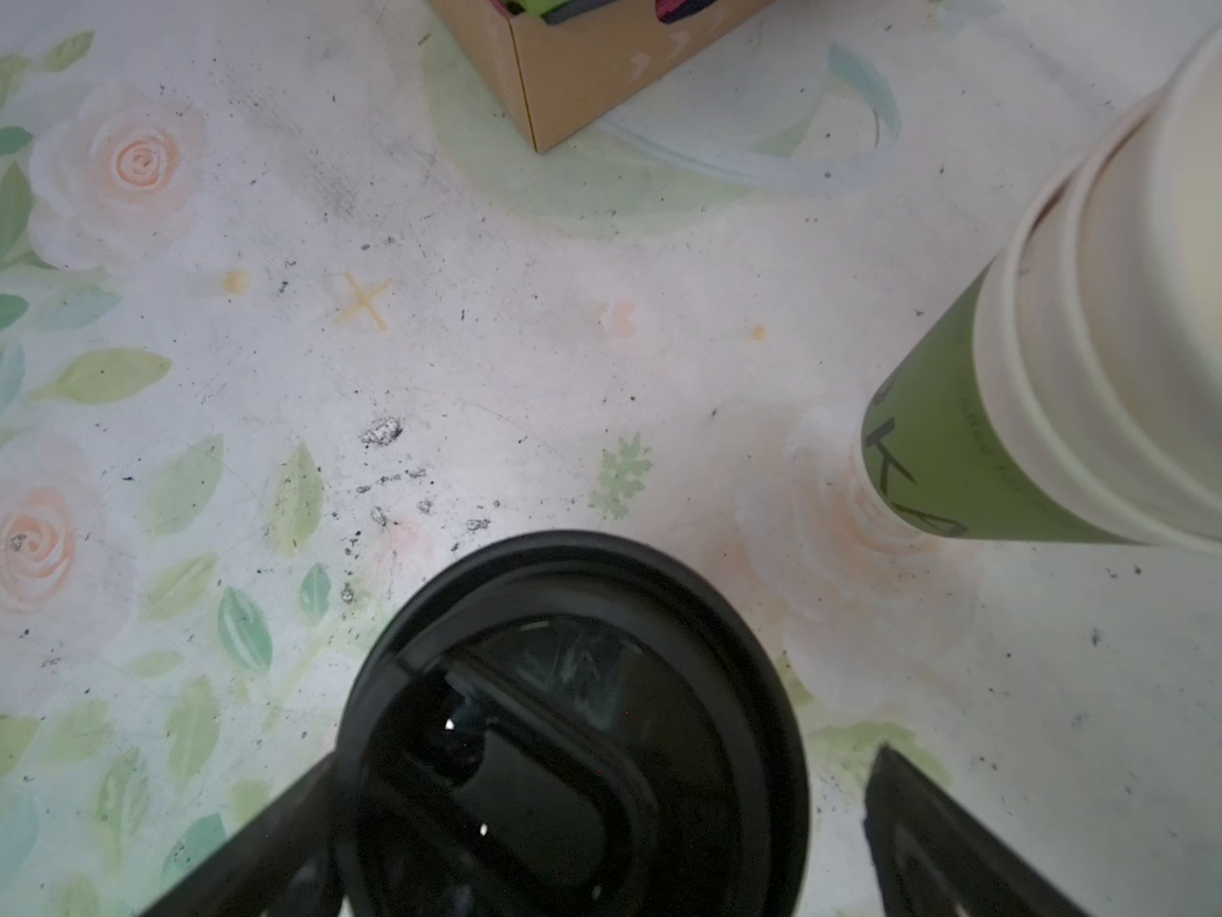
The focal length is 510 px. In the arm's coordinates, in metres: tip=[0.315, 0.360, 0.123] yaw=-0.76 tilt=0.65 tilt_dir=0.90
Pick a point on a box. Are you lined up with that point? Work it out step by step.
Box: at (562, 71)
Going straight down, the gripper lands at: (606, 779)
Gap right in the picture: about -0.023 m
Gap up in the picture: about 0.226 m
Picture right, in the arm's axes = (cos(yaw), sin(yaw)) = (cos(-0.76), sin(-0.76)) = (0.725, -0.689)
Picture up, in the arm's axes = (-sin(yaw), cos(yaw)) = (0.689, 0.725)
Move = gap right * picture right + gap up * picture up = -0.023 * (0.725, -0.689) + 0.226 * (0.689, 0.725) = (0.139, 0.180) m
Goal = tip + move = (0.315, 0.360) + (0.139, 0.180) = (0.454, 0.540) m
Length of the move = sqrt(0.139^2 + 0.180^2) = 0.227 m
Lined up (within 0.02 m)? 0.227 >= 0.02, so no
